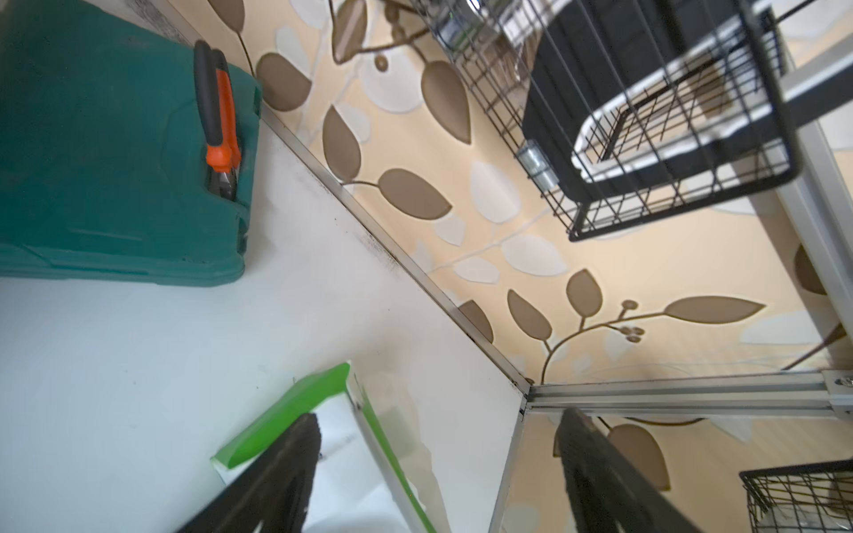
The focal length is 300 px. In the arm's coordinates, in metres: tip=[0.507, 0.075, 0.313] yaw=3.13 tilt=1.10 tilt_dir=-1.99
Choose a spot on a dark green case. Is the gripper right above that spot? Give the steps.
Dark green case: pixel (111, 209)
Going straight down, the gripper lands at: (256, 430)
Gap right in the picture ≈ -0.162 m
Gap up in the picture ≈ 0.153 m
Picture right, in the arm's axes = (cos(yaw), sin(yaw)) = (cos(3.13), sin(3.13)) = (-1.000, 0.012)
Picture up, in the arm's axes = (-sin(yaw), cos(yaw)) = (-0.012, -1.000)
Move = gap right · picture right + gap up · picture up = -0.162 · (-1.000, 0.012) + 0.153 · (-0.012, -1.000) = (0.160, -0.155) m
New position = tip + move = (0.507, 0.075) + (0.160, -0.155) = (0.667, -0.080) m
Distance to move = √(0.160² + (-0.155)²) = 0.223 m
Lined up (within 0.02 m)? 0.223 ≥ 0.02, so no
